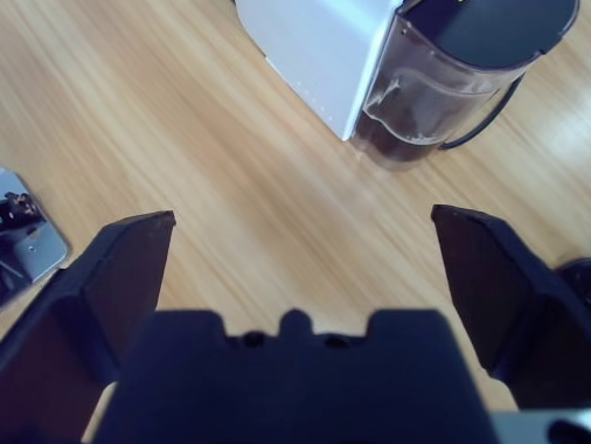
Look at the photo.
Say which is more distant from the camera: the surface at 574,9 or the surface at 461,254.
surface at 574,9
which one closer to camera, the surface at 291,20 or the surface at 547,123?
surface at 291,20
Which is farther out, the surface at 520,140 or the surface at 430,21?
surface at 520,140
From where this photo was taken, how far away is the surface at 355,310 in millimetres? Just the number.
322
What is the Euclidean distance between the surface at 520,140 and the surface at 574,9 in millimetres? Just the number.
185
